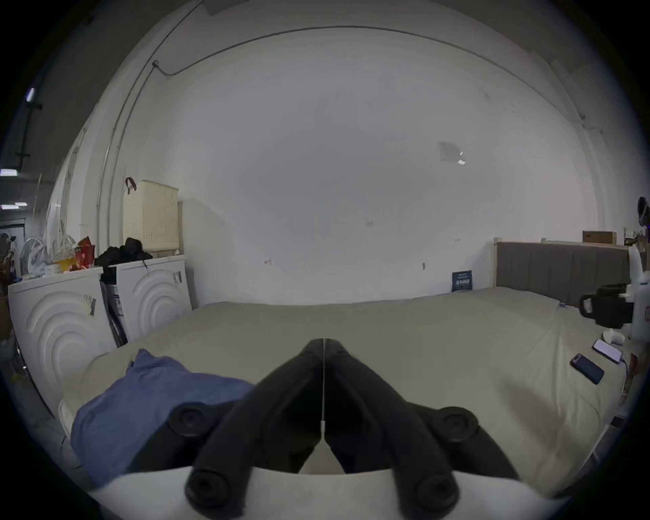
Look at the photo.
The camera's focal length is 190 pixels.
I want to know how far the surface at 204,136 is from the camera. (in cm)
That's 113.1 cm.
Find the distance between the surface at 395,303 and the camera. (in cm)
The depth is 100.3 cm.
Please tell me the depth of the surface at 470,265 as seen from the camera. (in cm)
Estimated at 109.6 cm.
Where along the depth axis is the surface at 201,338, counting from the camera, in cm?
Somewhere near 63.5 cm.
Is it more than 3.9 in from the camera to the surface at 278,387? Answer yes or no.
No
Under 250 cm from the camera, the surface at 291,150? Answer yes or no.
Yes
